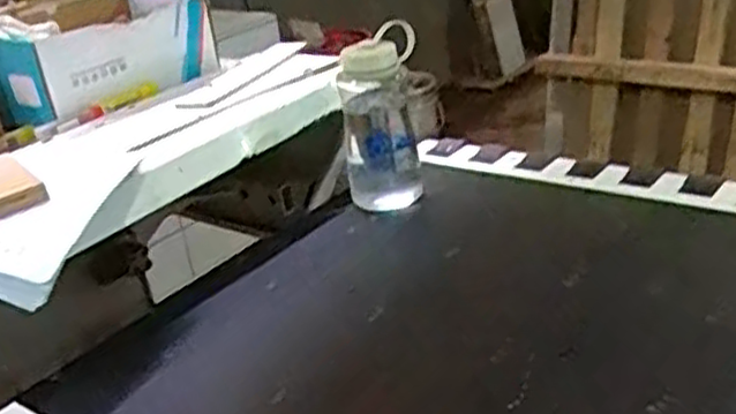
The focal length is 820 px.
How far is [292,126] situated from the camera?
100.9 cm

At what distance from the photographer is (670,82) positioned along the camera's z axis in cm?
256.2

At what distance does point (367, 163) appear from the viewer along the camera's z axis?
1001mm

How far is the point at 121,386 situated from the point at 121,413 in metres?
0.03

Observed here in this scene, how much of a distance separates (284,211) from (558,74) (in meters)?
1.73

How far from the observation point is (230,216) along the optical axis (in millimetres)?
1295

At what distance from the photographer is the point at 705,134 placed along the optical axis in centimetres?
254.0

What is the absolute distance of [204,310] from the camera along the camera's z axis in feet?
2.73

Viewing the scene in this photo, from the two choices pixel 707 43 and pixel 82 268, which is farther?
pixel 707 43

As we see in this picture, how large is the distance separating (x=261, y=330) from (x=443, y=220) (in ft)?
0.82

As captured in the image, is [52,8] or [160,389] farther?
[52,8]

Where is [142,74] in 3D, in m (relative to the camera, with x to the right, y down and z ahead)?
(-0.301, -0.177, 1.094)

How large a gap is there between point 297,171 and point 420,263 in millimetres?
529

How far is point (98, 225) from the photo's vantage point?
0.80 metres

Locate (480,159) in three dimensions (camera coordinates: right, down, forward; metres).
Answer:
(0.158, -0.066, 1.150)

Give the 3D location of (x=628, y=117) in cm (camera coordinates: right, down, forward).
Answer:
(86.5, -29.9, 272.2)

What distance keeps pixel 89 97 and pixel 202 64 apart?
178 mm

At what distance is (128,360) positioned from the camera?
761 millimetres

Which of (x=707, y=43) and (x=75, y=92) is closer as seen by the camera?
(x=75, y=92)

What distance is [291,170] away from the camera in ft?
4.40

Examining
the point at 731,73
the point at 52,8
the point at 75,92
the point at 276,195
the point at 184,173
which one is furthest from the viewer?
the point at 731,73

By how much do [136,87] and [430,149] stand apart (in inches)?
16.42

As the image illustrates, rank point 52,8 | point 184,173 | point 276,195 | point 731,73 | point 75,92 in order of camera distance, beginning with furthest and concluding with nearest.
point 731,73 > point 276,195 > point 52,8 > point 75,92 > point 184,173
